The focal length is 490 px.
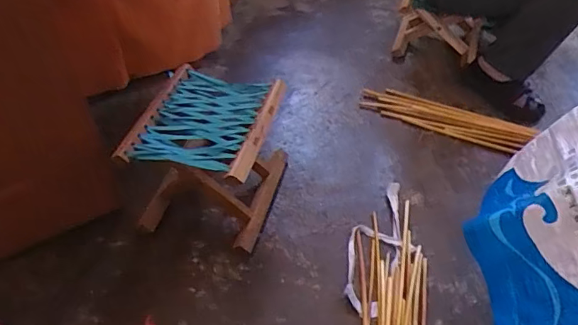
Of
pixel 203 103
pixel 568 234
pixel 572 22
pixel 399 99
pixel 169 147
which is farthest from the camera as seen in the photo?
pixel 399 99

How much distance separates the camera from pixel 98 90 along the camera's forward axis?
1.215 m

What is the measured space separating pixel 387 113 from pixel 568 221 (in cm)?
60.4

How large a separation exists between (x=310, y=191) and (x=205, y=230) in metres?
0.249

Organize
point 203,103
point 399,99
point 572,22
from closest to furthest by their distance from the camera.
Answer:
point 203,103 → point 572,22 → point 399,99

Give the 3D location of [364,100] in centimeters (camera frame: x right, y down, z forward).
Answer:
(20.3, -16.8, 130.2)

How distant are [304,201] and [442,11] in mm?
719

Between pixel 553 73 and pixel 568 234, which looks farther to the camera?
pixel 553 73

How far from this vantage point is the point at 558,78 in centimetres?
133.1

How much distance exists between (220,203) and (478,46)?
87.1 centimetres

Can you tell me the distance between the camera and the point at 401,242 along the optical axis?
98.9 cm

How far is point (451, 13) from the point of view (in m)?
1.369

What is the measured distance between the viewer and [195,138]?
0.915 metres

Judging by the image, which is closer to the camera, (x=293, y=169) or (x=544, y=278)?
(x=544, y=278)

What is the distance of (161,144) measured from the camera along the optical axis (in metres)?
0.893

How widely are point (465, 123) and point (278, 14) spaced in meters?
0.760

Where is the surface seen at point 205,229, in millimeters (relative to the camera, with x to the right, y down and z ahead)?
(-174, 140, 1017)

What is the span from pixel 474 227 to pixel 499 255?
69mm

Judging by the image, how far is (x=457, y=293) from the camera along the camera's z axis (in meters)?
0.919

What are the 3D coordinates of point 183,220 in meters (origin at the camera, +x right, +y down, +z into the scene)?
(-0.221, 0.122, 1.017)

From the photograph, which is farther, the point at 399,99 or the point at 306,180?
the point at 399,99

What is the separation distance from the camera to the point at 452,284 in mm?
930

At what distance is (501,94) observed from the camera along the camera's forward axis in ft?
4.106
